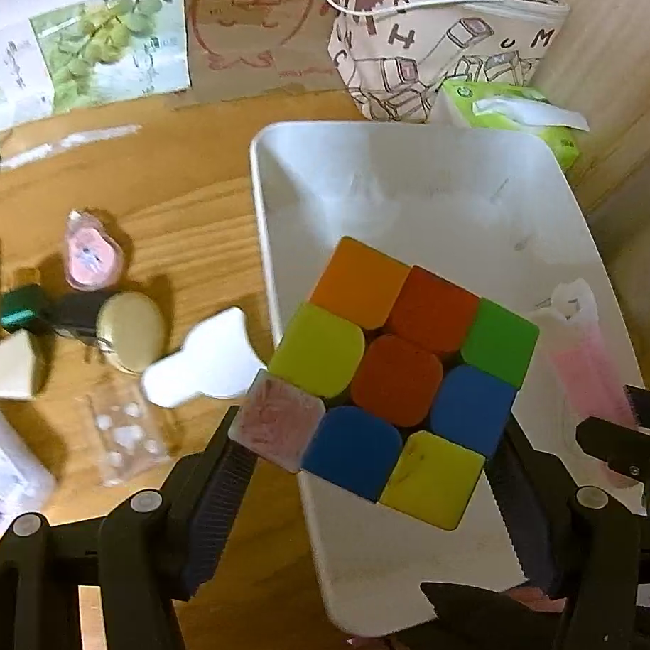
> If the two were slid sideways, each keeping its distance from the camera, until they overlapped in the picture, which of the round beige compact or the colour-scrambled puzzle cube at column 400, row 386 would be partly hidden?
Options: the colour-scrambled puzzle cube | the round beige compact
the round beige compact
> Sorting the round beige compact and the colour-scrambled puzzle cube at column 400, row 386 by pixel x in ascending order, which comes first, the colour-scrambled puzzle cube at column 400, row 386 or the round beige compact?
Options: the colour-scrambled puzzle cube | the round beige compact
the round beige compact
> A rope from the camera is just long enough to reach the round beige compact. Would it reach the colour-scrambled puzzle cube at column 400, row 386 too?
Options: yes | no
yes
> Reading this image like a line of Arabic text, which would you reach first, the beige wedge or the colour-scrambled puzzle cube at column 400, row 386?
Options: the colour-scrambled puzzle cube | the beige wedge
the colour-scrambled puzzle cube
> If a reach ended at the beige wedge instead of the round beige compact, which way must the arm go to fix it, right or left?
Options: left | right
right
